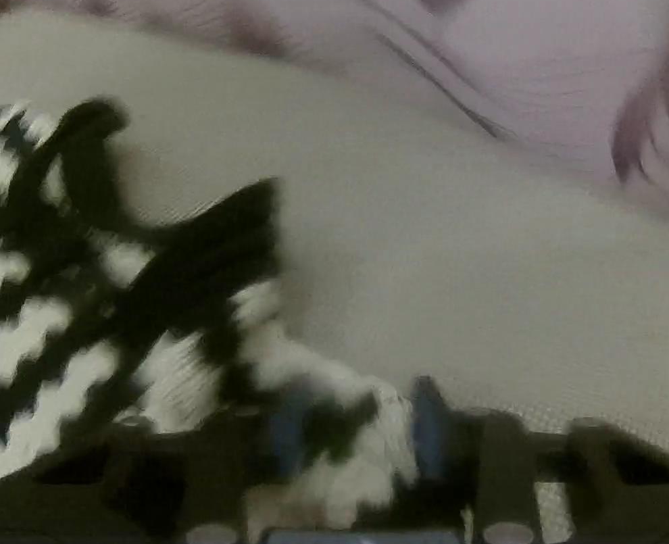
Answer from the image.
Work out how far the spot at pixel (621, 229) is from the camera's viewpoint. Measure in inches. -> about 9 in
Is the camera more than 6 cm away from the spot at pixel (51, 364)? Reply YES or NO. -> YES
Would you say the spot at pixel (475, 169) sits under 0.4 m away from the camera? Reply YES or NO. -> YES
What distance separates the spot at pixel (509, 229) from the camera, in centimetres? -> about 23 cm
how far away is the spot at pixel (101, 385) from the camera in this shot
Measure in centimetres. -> about 14 cm
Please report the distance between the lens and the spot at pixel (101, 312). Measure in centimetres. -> about 17 cm
